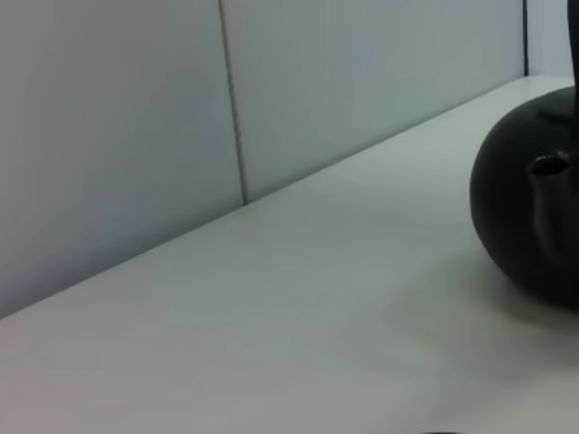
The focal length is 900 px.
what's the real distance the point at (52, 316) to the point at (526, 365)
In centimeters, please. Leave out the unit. 23.8
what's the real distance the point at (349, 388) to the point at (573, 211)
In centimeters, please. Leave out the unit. 11.3
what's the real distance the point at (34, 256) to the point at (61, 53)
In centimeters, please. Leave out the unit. 10.9
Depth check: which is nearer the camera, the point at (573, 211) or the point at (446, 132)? point at (573, 211)
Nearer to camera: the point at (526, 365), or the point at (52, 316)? point at (526, 365)
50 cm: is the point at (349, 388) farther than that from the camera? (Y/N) N
